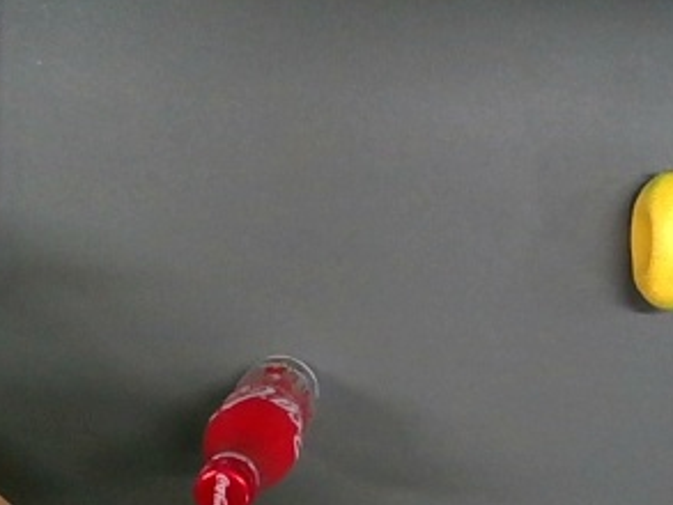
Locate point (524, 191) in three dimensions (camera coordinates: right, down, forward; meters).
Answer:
(0.125, -0.040, 0.578)

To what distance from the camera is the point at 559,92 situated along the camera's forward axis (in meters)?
0.57

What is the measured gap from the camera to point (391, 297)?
1.943 feet

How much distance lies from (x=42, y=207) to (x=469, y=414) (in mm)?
318

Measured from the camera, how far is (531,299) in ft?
1.92

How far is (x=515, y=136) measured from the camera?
22.66 inches

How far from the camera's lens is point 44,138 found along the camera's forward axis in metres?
0.60

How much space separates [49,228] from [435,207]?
25.8 cm

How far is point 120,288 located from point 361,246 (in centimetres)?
16.5

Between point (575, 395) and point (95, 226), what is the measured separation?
0.34m

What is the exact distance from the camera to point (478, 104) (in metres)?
0.57

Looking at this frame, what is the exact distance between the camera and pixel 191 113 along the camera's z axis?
23.29 inches

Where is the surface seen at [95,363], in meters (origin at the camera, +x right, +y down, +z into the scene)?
(-0.163, 0.076, 0.614)

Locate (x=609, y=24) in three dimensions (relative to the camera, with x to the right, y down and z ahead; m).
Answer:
(0.177, -0.148, 0.564)

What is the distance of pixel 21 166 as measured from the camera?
0.60 m

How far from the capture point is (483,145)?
57.8cm

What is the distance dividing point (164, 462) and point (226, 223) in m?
0.17

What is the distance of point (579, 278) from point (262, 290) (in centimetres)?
21.2
